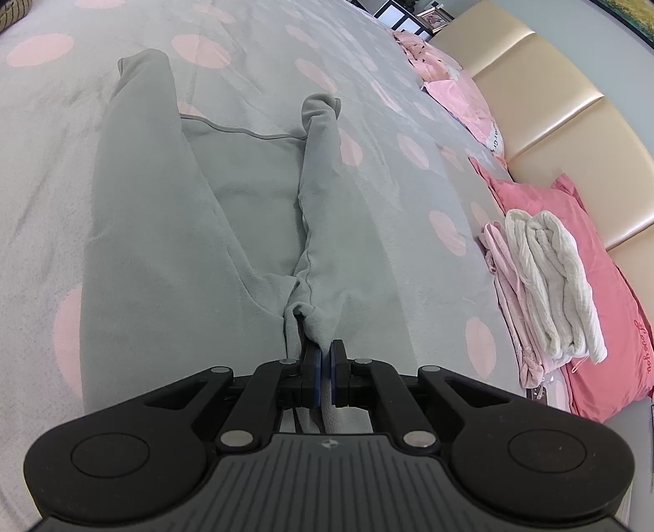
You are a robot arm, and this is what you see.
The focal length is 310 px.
ok so pixel (130, 127) and the dotted bedspread at (411, 262), which one is further away from the camera in this shot
Answer in JSON.
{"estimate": "dotted bedspread at (411, 262)"}
Does the camera see pixel (511, 281) at a greater distance than pixel (498, 105)? Answer in JSON.
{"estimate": false}
what depth is pixel (556, 323) at
Use inches. Answer in JSON.
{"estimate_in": 12.5}
What's the camera's distance to pixel (228, 356) in inches? Answer in JSON.
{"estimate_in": 5.1}
distance from camera to pixel (505, 207) in inches? Answer in JSON.
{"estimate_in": 24.7}
How far is pixel (71, 170) from me, looking through this camera in inches? Answer in JSON.
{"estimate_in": 5.2}
Q: distance between the dotted bedspread at (411, 262) and pixel (130, 127) in inches? Answer in JSON.
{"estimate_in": 10.1}
